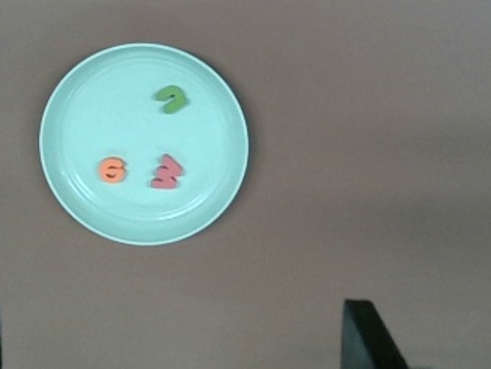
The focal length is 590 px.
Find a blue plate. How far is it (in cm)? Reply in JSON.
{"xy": [106, 112], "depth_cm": 56.9}
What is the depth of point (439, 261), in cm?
59.5
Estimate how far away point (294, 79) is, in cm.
56.3
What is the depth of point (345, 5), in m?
0.549
